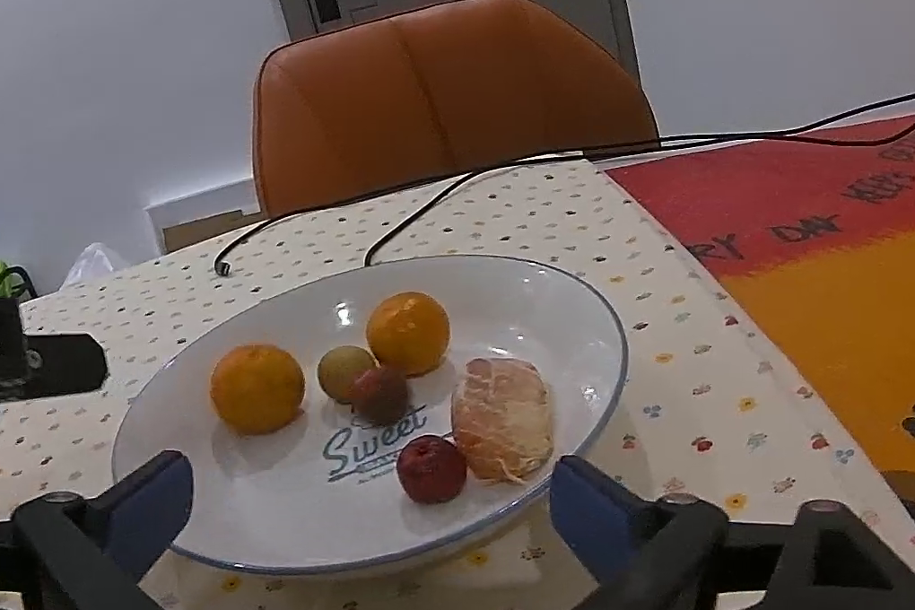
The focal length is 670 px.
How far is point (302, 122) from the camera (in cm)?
66.4
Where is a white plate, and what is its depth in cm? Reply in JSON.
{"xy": [278, 502], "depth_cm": 24.9}
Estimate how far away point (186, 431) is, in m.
0.28
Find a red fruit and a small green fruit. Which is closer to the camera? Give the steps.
Red fruit: pixel (431, 468), depth ≈ 22.3 cm
Small green fruit: pixel (344, 370), depth ≈ 28.8 cm
Depths: 22.3 < 28.8
Closer to the camera: red fruit
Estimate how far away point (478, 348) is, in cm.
30.3
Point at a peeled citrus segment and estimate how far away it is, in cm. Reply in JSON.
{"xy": [504, 417], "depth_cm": 23.3}
